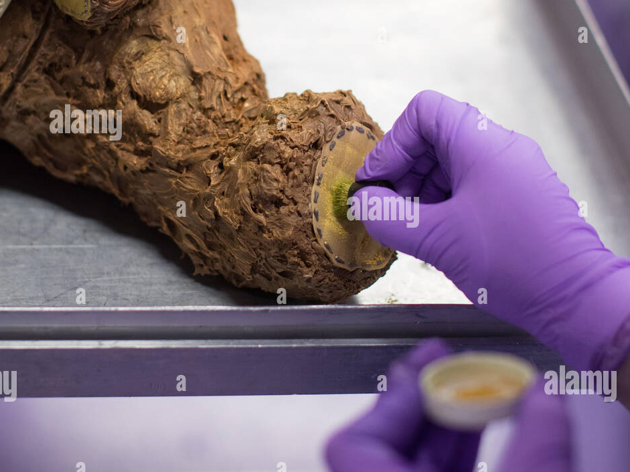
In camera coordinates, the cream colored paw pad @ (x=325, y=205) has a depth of 522mm.
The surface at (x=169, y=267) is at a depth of 600mm.
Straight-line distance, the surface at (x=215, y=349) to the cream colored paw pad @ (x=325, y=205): 103mm.
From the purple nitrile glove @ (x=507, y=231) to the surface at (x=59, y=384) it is 270mm.
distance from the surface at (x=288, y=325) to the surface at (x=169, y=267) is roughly 104mm
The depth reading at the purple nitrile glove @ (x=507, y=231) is 471mm.
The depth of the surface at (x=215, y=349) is 537mm.
